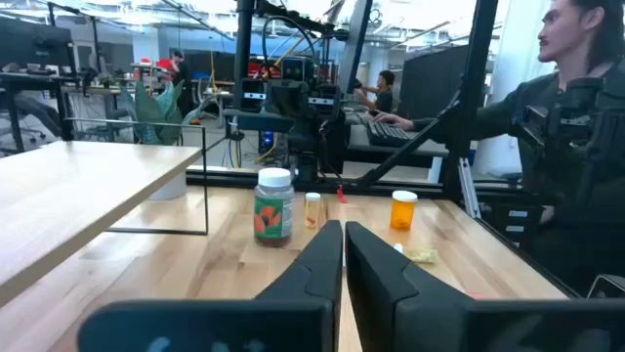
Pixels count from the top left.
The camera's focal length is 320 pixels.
Which is closer to where the photo was taken from, the spot at pixel (x=409, y=281) or the spot at pixel (x=462, y=122)? spot at pixel (x=409, y=281)
How far is the spot at pixel (x=375, y=275) from where the picture was taken (cm)? Digits only. 6.9
What depth would a depth sensor at the camera report for the spot at pixel (x=375, y=267) (cm)? Digits only. 7.1
In three-dimensional space, how far apart are the spot at pixel (x=109, y=249) and the spot at pixel (x=395, y=43) (cm)? Digits only. 339.9
closer to camera: the spot at pixel (x=395, y=43) or the spot at pixel (x=109, y=249)? spot at pixel (x=109, y=249)
Looking at this photo, what's the depth of the spot at pixel (x=520, y=22) (cm)? Digits only. 317.0
How far from the spot at pixel (x=462, y=122) is the spot at pixel (x=375, y=267) (cm)? Digits only. 74.3
